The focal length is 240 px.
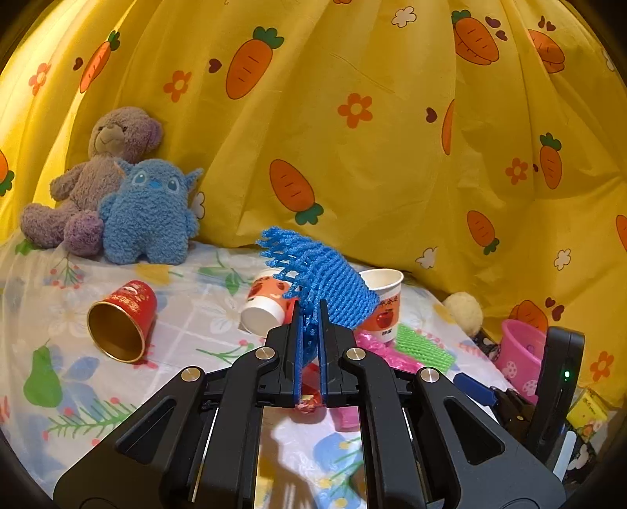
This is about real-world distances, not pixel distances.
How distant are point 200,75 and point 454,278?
816 millimetres

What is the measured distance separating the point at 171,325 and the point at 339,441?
237 mm

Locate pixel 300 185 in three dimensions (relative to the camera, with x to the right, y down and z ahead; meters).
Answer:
(-0.022, -0.143, 0.517)

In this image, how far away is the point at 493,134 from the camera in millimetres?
448

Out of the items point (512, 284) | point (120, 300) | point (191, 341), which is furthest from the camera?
point (512, 284)

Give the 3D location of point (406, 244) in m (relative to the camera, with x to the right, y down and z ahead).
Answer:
(0.216, -0.012, 0.504)

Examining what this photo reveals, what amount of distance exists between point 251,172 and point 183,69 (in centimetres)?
35.5

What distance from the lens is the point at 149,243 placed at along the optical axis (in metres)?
0.342

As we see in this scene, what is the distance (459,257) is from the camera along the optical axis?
0.610 m

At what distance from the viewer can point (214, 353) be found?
0.243m

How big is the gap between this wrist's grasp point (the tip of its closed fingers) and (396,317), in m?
0.182

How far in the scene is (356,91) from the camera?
435 mm

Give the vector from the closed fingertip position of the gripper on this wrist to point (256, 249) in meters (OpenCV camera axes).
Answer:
(-0.116, -0.035, 0.375)

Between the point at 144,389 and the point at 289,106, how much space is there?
1.700ft

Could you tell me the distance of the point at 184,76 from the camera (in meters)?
0.397

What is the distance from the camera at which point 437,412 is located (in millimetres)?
46

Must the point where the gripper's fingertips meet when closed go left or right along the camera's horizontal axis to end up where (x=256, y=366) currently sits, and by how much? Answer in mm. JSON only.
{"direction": "left", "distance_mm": 17}

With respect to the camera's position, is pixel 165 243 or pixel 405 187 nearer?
pixel 165 243

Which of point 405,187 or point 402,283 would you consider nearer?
point 405,187

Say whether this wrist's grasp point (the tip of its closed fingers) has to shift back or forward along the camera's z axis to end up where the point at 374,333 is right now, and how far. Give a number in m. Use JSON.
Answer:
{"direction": "forward", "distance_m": 0.132}

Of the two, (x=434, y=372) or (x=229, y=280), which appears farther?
(x=229, y=280)

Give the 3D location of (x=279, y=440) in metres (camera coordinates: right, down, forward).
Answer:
(-0.028, 0.174, 0.165)

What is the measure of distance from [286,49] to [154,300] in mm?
445

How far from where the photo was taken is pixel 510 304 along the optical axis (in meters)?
0.542

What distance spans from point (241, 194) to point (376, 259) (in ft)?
1.100

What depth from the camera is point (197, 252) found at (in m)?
0.428

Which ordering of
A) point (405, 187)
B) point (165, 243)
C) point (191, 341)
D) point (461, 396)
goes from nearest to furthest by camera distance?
point (461, 396), point (191, 341), point (165, 243), point (405, 187)
